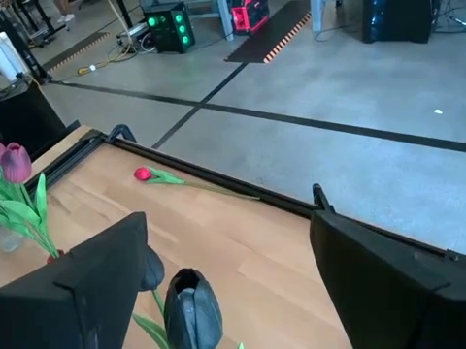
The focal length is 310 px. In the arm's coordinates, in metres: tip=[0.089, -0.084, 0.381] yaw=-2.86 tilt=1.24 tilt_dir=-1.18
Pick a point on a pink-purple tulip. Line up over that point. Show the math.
Pink-purple tulip: at (16, 163)
Spot straight below the gripper: below the image
Error right in the image ≈ -0.252 m
Error up in the image ≈ 0.207 m
Image right, in the arm's axes = (cos(yaw), sin(yaw)) = (cos(-2.86), sin(-2.86)) = (-0.961, -0.278)
Image up, in the arm's axes = (-sin(yaw), cos(yaw)) = (0.278, -0.961)
Move = error right × image right + error up × image up = -0.252 × (-0.961, -0.278) + 0.207 × (0.278, -0.961) = (0.300, -0.129) m
New position = tip + move = (0.089, -0.084) + (0.300, -0.129) = (0.389, -0.213) m
Length of the move = √(0.300² + (-0.129)²) = 0.327 m
Lined up before the move (within 0.02 m)? 0.327 ≥ 0.02, so no
